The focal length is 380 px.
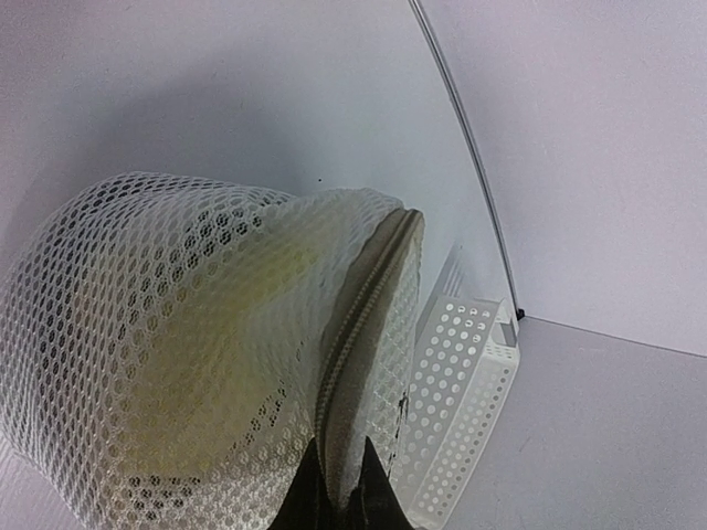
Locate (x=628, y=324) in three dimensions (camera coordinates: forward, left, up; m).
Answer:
(0.660, -0.623, -0.142)

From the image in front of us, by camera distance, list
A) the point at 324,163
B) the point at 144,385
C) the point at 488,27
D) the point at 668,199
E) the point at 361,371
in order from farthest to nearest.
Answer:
the point at 668,199, the point at 488,27, the point at 324,163, the point at 144,385, the point at 361,371

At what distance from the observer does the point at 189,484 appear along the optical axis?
0.421ft

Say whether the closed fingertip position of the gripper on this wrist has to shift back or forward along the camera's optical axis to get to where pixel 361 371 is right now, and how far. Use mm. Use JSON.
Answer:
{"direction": "back", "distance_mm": 20}

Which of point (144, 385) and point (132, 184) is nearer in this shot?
point (144, 385)

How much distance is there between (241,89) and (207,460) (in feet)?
0.650

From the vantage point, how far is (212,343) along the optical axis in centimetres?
13.4

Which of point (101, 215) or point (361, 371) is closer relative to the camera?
point (361, 371)

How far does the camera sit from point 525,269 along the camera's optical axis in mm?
718

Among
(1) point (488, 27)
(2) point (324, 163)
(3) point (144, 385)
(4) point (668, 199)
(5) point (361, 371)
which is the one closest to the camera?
(5) point (361, 371)

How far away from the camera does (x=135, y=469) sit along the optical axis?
4.84 inches

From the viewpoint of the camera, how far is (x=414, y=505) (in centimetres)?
46.8

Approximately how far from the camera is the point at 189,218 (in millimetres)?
142

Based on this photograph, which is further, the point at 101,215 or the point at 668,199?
the point at 668,199

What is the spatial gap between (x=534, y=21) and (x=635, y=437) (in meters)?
0.807

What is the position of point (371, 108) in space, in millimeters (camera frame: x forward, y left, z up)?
(298, -23, 125)

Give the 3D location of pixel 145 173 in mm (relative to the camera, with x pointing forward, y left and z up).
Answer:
(170, 101, 43)

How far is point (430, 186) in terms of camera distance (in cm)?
38.8

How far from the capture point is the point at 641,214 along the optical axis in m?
0.437

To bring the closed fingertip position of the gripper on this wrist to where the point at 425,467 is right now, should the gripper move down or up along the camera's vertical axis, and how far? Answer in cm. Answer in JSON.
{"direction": "down", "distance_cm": 15.3}

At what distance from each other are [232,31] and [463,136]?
326mm

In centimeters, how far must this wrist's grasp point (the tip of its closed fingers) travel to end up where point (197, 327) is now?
7.4

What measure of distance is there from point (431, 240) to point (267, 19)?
0.925 feet

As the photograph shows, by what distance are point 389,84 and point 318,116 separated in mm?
96

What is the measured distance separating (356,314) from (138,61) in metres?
0.175

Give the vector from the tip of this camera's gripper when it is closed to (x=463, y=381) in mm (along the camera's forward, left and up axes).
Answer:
(269, -123, -73)

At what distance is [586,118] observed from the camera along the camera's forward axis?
0.379m
